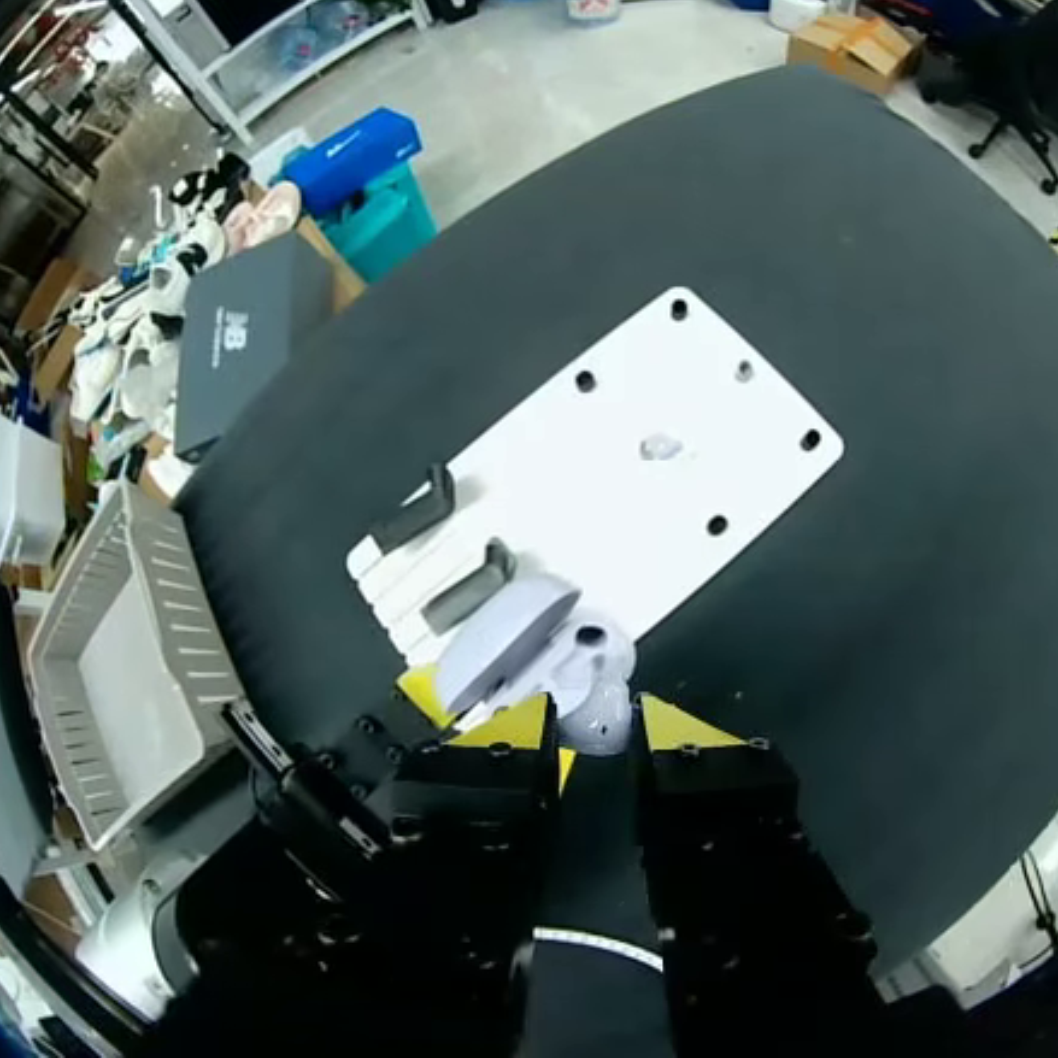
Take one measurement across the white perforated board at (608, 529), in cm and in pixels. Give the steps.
Real size ~ 15.7 cm
Opposite edges: (509, 414), (674, 606)
Size in the image = sqrt((674 - 509)**2 + (606 - 414)**2) = 253 px
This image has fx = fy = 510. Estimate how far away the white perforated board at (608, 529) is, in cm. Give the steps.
Distance = focal length * real size / size in the image = 510 * 15.7 / 253 = 31.6 cm
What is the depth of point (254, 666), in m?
0.321
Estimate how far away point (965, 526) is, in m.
0.278
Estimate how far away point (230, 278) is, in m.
0.558
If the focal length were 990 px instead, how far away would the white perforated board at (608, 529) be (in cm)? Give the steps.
Distance = focal length * real size / size in the image = 990 * 15.7 / 253 = 61.4 cm
